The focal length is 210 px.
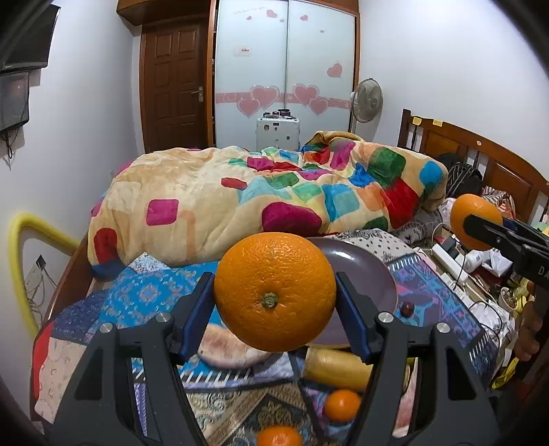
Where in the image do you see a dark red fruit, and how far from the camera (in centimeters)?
[406, 309], 21.9 centimeters

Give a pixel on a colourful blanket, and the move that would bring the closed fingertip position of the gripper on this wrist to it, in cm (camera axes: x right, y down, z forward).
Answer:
(274,196), offset (-0.1, -9.7, 38.7)

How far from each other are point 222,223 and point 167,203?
16.8 cm

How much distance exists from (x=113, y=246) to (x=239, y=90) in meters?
1.78

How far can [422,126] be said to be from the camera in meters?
1.18

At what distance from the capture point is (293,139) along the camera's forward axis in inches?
65.19

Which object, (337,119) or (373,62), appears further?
(337,119)

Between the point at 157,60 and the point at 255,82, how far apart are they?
135.8 cm

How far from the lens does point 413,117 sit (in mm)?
1235

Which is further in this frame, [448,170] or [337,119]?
[337,119]

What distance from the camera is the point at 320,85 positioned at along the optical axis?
70.11 inches

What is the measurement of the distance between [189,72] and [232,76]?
77.4 centimetres

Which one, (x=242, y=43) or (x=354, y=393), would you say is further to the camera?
(x=242, y=43)

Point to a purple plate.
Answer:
(363,271)

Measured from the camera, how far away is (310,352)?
0.16m

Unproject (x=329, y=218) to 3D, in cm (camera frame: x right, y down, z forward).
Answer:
(14.8, -0.9, 56.7)

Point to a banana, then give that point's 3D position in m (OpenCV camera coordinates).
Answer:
(336, 365), at (0.054, 0.128, 0.149)

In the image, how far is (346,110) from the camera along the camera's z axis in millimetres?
1971

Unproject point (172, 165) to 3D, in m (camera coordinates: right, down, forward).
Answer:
(-0.365, -0.198, 0.669)

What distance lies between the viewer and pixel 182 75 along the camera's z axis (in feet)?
6.09

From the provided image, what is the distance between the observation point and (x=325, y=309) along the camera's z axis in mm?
90

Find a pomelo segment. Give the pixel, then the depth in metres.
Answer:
(233,350), 0.174 metres
